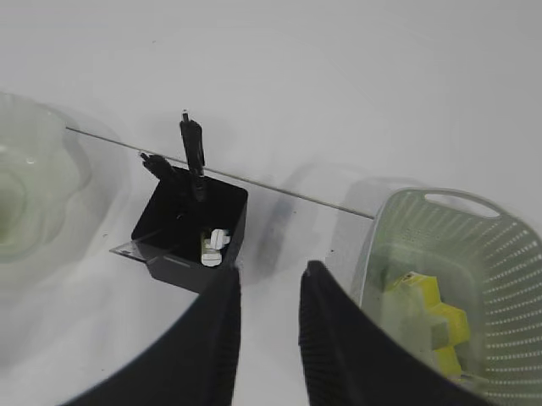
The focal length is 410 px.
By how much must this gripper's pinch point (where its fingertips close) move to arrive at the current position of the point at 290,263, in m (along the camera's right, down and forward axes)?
(0.020, 0.054, 0.308)

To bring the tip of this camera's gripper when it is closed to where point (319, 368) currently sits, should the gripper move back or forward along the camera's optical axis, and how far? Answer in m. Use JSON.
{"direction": "back", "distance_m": 0.031}

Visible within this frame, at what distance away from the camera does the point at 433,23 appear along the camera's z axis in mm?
622

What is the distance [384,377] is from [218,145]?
1.454 feet

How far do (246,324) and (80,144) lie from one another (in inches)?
10.92

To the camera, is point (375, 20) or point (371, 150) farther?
point (375, 20)

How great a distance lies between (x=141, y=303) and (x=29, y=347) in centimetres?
10.0

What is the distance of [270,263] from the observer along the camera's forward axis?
1.401 feet

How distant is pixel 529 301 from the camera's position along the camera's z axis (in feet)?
1.201

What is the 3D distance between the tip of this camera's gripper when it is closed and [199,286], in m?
0.272

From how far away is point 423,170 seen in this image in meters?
0.496

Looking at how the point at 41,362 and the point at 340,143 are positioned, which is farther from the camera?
the point at 340,143

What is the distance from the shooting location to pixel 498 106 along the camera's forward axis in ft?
1.807

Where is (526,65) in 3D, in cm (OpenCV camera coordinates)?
(35.7, -17.1, 59.0)

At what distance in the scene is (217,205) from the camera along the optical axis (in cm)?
37.2

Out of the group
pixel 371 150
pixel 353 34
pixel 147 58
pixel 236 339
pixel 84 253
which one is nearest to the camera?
pixel 236 339

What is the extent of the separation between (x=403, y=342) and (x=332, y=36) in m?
0.415

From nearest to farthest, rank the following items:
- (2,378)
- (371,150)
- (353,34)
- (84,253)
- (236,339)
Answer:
(236,339), (2,378), (84,253), (371,150), (353,34)

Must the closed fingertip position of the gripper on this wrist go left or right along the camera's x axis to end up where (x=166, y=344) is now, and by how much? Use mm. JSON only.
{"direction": "left", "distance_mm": 18}

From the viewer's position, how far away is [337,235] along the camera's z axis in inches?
17.68

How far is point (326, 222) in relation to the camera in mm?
455

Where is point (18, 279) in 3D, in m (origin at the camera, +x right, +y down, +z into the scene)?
(-0.242, 0.088, 0.399)

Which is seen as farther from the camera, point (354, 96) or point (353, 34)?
point (353, 34)

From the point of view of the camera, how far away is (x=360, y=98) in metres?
0.544

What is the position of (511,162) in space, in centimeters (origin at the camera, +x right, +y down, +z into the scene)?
(28.9, -2.9, 50.9)

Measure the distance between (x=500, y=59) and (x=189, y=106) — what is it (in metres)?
0.439

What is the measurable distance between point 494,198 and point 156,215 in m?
0.378
